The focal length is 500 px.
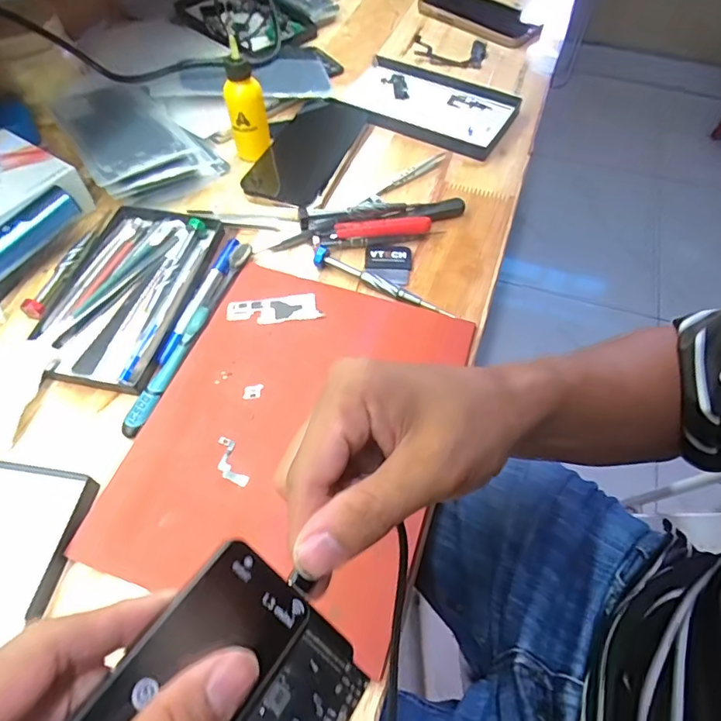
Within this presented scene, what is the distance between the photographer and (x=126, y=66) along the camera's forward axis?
58.9 centimetres

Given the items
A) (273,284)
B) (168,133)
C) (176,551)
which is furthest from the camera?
(168,133)

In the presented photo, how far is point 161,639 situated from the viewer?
16.2 centimetres

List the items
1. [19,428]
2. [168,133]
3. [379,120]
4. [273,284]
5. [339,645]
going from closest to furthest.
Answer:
[339,645], [19,428], [273,284], [168,133], [379,120]

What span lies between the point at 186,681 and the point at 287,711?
1.67 inches

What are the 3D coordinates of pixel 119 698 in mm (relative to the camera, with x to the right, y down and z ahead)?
(-72, 101, 150)

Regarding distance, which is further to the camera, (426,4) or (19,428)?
(426,4)

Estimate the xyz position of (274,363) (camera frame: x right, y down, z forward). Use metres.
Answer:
(-0.063, 0.002, 0.366)

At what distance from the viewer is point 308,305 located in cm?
39.3

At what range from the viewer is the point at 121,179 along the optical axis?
0.42m

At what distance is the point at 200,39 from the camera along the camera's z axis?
0.57m

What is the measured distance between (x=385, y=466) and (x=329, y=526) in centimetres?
3.1

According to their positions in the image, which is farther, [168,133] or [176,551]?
[168,133]

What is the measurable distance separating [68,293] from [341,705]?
1.173ft

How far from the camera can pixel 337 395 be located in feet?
0.65

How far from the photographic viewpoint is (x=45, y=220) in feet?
1.30

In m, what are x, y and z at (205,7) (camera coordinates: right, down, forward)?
(-0.190, -0.432, 0.611)

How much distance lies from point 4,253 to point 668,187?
1.67 m

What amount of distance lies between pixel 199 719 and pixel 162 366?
258 mm

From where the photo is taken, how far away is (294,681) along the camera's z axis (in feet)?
0.58

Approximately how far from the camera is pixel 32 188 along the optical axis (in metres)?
0.41

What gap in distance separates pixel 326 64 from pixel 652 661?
626 millimetres

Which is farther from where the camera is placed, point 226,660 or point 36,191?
point 36,191
